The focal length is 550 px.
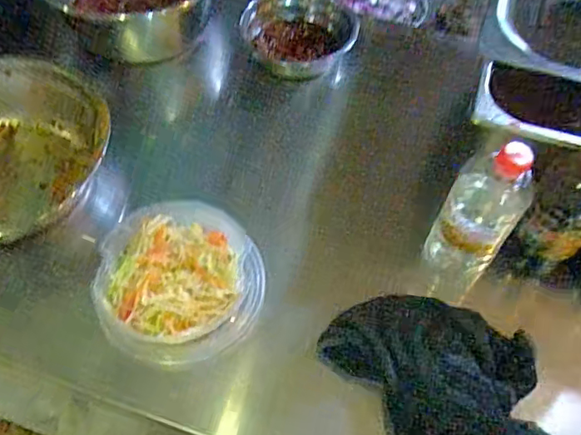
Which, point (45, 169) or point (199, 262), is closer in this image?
point (199, 262)

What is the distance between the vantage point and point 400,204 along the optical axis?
82.5 centimetres

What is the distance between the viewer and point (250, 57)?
78.8 centimetres

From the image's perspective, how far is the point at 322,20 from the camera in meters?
0.77

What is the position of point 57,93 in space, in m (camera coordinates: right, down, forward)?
(-0.301, -0.160, 0.703)

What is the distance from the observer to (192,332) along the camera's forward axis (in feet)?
1.73

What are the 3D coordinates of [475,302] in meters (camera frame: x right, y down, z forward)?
(0.224, 0.103, 0.661)

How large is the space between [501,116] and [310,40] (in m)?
0.34

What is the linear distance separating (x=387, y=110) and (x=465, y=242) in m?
0.30

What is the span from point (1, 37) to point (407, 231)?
646 millimetres

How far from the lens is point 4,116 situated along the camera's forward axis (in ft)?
2.26

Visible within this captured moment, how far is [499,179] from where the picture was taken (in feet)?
1.65

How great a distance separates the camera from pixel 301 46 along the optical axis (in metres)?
0.79

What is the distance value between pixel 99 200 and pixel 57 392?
25.12 inches

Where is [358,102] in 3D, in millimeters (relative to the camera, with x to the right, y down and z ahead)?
(101, -171, 812)

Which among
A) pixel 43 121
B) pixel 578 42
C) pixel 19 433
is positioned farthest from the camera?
pixel 19 433

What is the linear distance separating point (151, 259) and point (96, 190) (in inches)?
6.60

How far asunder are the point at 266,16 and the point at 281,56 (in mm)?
65

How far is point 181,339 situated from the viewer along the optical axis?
53.1cm

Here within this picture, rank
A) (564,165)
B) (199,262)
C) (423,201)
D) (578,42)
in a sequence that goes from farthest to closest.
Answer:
(423,201)
(578,42)
(199,262)
(564,165)

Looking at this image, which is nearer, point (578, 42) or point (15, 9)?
point (578, 42)

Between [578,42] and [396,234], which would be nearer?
[578,42]

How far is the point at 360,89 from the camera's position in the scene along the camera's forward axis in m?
0.80
